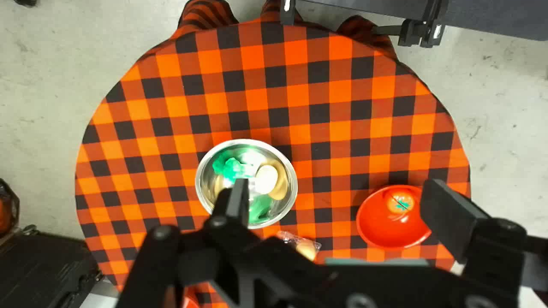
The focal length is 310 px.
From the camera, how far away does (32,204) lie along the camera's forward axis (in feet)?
5.433

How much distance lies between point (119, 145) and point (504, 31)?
0.724m

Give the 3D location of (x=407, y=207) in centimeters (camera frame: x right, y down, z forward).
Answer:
(28.7, 11.3, 67.5)

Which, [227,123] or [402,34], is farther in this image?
[227,123]

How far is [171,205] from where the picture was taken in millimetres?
736

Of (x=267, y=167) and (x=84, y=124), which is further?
(x=84, y=124)

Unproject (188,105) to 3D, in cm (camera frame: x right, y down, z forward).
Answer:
(-17.2, -9.9, 63.3)

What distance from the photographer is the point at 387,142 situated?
643 mm

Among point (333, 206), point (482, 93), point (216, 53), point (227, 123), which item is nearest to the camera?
point (216, 53)

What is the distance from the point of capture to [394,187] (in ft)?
2.110

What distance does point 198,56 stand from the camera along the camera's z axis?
593mm

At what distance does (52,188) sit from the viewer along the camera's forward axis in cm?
161.0

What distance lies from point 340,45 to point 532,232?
168.0 cm

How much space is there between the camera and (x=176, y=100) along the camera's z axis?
631 mm

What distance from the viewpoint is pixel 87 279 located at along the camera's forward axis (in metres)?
1.727

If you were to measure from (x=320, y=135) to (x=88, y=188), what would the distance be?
1.791 ft

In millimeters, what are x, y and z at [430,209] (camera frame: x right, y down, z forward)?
(76, 27, 152)

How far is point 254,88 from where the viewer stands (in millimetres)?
612

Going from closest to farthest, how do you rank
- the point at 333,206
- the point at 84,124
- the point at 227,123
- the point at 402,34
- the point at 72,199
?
the point at 402,34 → the point at 227,123 → the point at 333,206 → the point at 84,124 → the point at 72,199

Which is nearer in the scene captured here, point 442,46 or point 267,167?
point 267,167

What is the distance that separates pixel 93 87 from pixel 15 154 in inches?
23.00

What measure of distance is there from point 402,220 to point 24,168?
176.3 cm

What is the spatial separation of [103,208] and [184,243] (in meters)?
0.752
